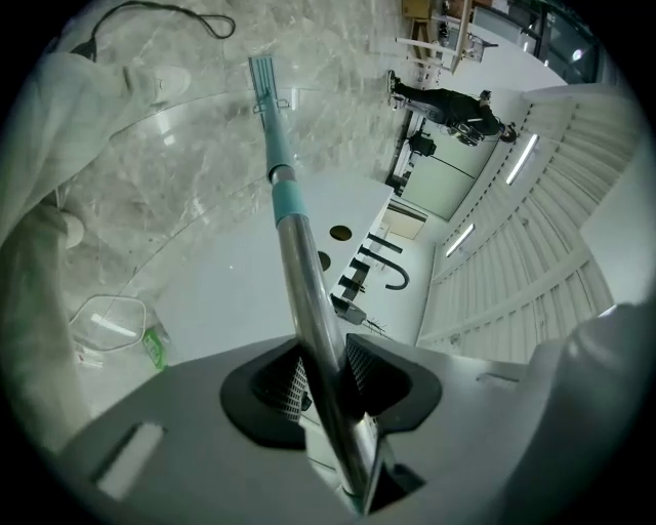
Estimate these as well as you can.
- The spot at column 347, row 124 is how far from the camera, in centimetres? Just the number.
= 106.4
- Taking 1000 centimeters as the threshold, is the spot at column 424, row 274 beyond it from the camera?
= no
- Please tell me the depth of the spot at column 201, row 345 as seen from the camera. [centimetres] Just the number.
= 39.3
- Any idea how far the spot at column 347, row 124 is from the spot at column 201, row 345, in centimetres? Just the number.
= 170.7
- What's the distance to the spot at column 335, row 170 from the camera position, in centimetres? Just the number.
= 113.5
- How far does the spot at column 189, row 322 lie from the point of view of this shot, in centimetres? Just the number.
= 42.3
- distance from camera to the spot at column 441, row 258, in centimetres? Just the number.
= 465.2
- How much distance separates the camera from the spot at column 219, row 308, in centimetres? Just the number.
= 47.3
